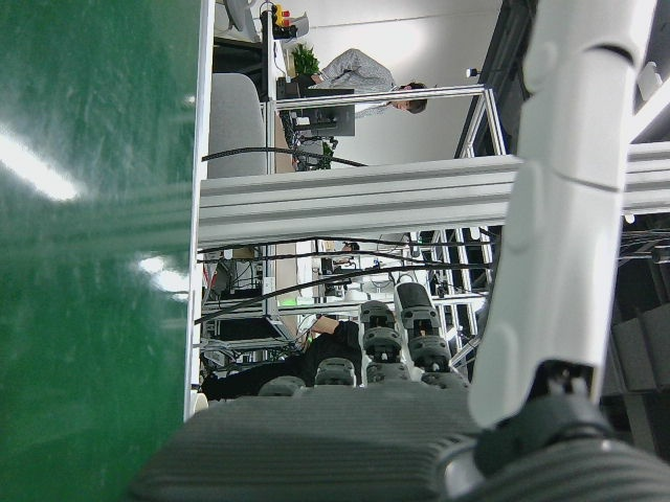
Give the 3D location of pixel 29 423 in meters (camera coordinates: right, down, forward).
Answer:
(-0.106, 0.058, 0.167)

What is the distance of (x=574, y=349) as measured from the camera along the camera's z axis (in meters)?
0.062

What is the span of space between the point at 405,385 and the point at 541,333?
0.048 metres

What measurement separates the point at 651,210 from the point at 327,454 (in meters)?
0.492

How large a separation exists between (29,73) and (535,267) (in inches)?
7.64

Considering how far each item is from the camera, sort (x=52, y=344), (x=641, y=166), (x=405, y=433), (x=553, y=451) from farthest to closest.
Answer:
(x=641, y=166), (x=52, y=344), (x=405, y=433), (x=553, y=451)

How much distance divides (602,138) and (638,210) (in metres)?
0.464

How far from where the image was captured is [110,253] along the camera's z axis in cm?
22.9

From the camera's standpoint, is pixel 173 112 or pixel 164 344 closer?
pixel 164 344

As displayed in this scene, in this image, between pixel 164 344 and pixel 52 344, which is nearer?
pixel 52 344

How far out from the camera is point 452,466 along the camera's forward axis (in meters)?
0.073

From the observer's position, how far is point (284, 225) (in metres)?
0.445

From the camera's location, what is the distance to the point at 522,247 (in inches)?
2.68

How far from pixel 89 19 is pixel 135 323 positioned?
149 mm

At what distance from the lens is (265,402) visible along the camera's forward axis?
0.309ft

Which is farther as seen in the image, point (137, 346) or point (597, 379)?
point (137, 346)

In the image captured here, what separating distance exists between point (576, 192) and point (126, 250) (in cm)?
22.7

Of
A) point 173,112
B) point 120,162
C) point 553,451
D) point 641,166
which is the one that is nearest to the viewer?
point 553,451

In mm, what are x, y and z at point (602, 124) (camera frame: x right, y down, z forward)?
(37, -18, 67)

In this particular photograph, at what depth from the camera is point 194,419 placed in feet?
0.294

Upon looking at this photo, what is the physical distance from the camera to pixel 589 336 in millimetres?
62

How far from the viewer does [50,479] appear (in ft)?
0.576

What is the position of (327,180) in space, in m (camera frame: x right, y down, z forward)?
(-0.009, -0.069, 0.452)
